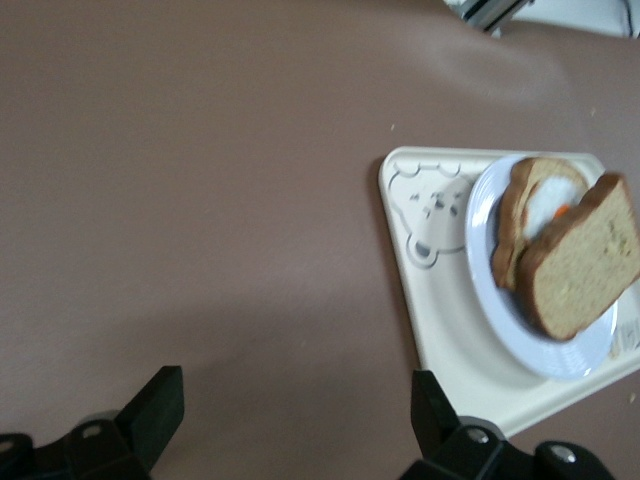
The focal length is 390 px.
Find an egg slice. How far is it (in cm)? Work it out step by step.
Location: (556, 194)
Edge pixels: (533, 191), (554, 216)
Apparent size = sqrt((554 - 533)**2 + (216 - 191)**2) = 33 px
True size ~ 3.2 cm
Distance = focal length * true size / apparent size = 390 * 3.2 / 33 = 37.8 cm
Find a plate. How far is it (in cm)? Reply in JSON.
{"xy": [567, 360], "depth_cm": 37.6}
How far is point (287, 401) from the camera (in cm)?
26.5
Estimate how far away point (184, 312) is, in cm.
25.0
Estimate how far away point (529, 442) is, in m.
0.36
